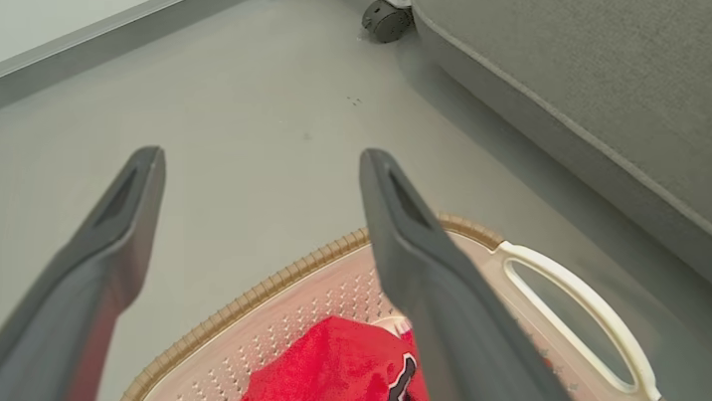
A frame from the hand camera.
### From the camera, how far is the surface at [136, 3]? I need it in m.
About 0.540 m from the camera.

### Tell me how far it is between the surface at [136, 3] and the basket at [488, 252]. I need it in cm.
~48.4 cm

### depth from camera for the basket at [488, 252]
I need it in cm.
Maybe 34.7 cm.

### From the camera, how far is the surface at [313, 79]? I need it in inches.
It's about 23.7 in away.

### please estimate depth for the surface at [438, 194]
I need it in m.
Somewhere near 0.530 m.

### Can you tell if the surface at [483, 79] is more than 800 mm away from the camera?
no

